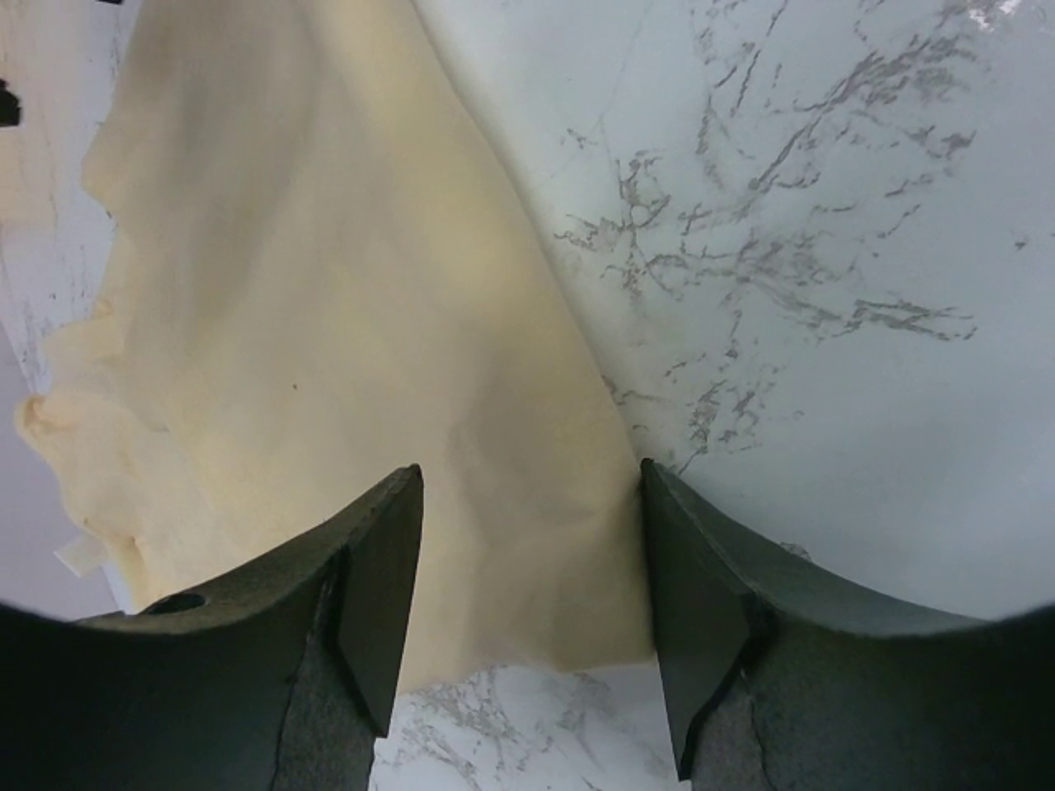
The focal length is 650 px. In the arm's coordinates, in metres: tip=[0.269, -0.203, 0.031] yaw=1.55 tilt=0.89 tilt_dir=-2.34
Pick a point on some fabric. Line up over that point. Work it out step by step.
Fabric: at (332, 308)
Going straight down, the gripper lands at: (564, 461)
Gap right in the image ≈ -0.093 m
Gap up in the image ≈ 0.027 m
Image right, in the arm's axes = (cos(yaw), sin(yaw)) = (cos(1.55), sin(1.55)) = (0.021, 1.000)
Image up, in the arm's axes = (-sin(yaw), cos(yaw)) = (-1.000, 0.021)
Move = gap right · image right + gap up · image up = -0.093 · (0.021, 1.000) + 0.027 · (-1.000, 0.021) = (-0.029, -0.092) m
Target = tip + move = (0.269, -0.203) + (-0.029, -0.092) = (0.240, -0.295) m
Length of the move = √((-0.029)² + (-0.092)²) = 0.096 m
Lined up before the move (within 0.02 m)? 0.096 ≥ 0.02, so no
